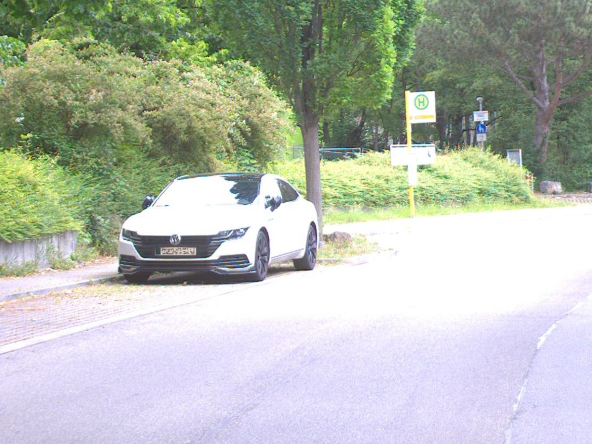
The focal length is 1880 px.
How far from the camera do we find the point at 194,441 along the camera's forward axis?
1060cm

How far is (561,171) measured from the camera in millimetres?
75943

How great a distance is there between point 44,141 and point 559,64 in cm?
4665

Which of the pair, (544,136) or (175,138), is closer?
(175,138)

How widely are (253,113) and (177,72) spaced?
3.02 m

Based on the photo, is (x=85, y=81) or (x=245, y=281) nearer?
(x=245, y=281)

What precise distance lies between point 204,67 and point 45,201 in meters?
13.1

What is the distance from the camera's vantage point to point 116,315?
62.1ft

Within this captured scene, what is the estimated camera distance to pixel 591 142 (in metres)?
77.8

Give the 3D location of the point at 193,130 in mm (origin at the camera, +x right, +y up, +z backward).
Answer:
(-1827, 1625, -33495)

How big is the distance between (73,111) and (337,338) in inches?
595

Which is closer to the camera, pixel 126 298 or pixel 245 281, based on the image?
pixel 126 298

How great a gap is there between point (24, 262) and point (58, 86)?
254 inches

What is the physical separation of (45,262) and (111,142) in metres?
5.80

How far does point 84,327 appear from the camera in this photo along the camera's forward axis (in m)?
17.2

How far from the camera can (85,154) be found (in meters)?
30.9

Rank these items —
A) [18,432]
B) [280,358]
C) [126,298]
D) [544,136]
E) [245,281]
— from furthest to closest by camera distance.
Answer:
[544,136] > [245,281] > [126,298] > [280,358] > [18,432]

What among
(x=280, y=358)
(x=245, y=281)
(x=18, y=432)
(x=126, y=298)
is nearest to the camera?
(x=18, y=432)

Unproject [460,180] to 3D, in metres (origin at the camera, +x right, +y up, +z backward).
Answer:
(4.91, 1.22, -55.87)

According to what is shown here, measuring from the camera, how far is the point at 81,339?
16.4m

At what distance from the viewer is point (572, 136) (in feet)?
259

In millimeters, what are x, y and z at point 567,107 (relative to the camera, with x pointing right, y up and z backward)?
(10969, 4628, -75547)

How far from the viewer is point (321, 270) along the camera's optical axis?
2690cm
